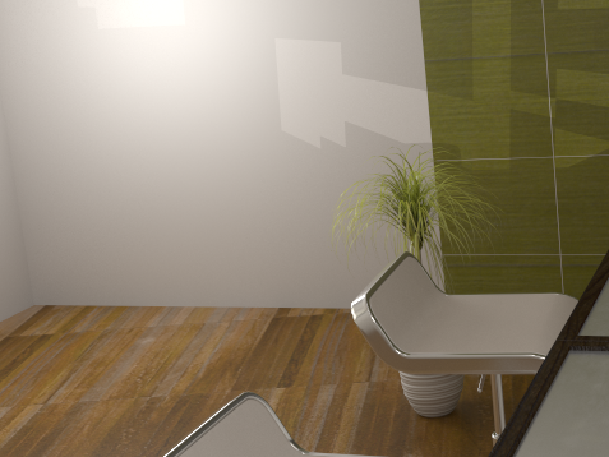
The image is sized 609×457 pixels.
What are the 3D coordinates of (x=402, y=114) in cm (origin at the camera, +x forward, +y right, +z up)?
(478, 42, 48)

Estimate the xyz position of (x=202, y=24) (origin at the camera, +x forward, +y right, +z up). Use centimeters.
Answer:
(506, -45, 90)

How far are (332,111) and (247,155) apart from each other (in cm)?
47

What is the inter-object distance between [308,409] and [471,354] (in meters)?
1.89

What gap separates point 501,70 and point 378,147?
64 cm

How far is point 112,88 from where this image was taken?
532cm

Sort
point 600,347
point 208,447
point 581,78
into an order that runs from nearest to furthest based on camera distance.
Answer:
point 600,347
point 208,447
point 581,78

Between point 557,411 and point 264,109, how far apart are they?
420cm

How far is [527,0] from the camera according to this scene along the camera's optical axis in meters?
4.44

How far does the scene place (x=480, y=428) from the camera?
12.0 feet

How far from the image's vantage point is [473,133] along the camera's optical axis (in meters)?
4.67

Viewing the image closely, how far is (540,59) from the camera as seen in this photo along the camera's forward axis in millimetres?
4478

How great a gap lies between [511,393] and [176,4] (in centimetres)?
235

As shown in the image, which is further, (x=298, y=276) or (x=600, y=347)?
(x=298, y=276)

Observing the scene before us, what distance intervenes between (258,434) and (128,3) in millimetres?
3709

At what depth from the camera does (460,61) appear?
4.62 metres

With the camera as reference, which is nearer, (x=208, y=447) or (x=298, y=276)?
(x=208, y=447)

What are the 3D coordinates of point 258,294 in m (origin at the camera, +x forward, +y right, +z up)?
(5.28, -0.21, -0.30)

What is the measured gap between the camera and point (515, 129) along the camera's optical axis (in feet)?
15.1

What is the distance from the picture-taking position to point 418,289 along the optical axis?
250cm

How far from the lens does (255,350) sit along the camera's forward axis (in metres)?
4.70

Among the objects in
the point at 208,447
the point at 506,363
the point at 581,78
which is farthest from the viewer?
the point at 581,78
